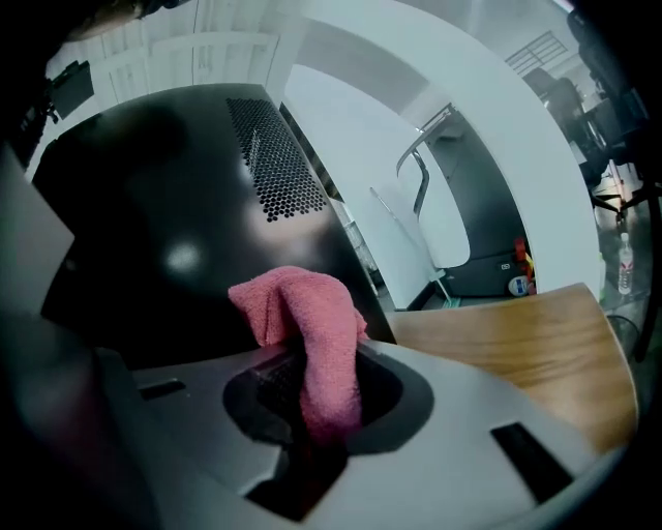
The camera is separated from the spot at <320, 337> by 0.08m.
Depth-wise, of the spot at <415, 129> and the spot at <398, 283>, the nearer is the spot at <398, 283>.
Between the spot at <298, 140> and the spot at <390, 159>, the one lying at greater depth is the spot at <298, 140>.
